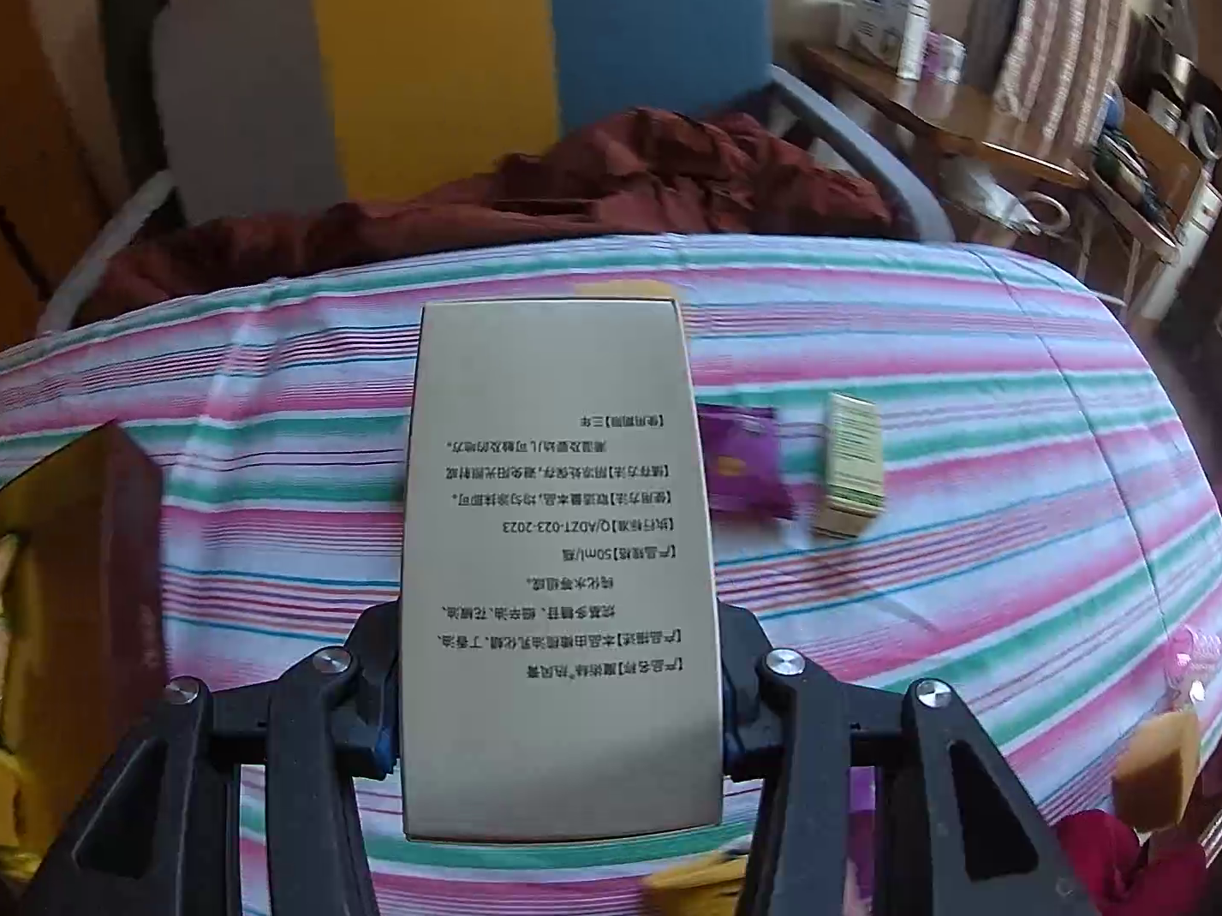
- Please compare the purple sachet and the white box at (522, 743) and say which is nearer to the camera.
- the white box
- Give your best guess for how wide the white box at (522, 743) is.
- ~5.1 centimetres
